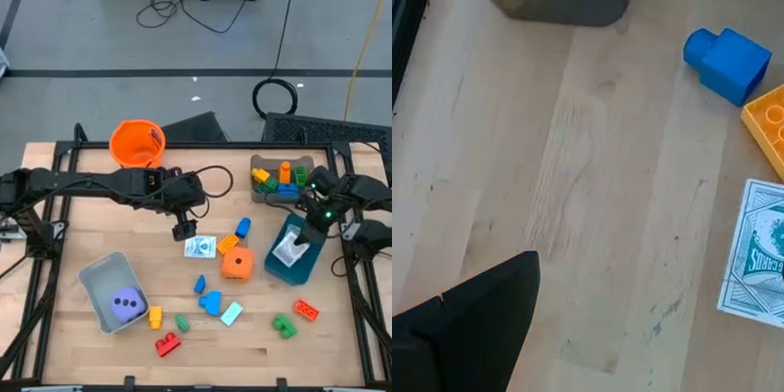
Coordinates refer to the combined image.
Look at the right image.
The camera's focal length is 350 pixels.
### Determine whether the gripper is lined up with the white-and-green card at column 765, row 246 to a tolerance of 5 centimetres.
No

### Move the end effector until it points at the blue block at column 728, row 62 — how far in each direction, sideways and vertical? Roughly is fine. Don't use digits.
Right: six centimetres / up: six centimetres

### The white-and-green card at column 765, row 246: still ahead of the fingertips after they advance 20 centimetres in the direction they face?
No

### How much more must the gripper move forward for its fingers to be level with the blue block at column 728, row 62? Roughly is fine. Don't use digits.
Sixteen centimetres

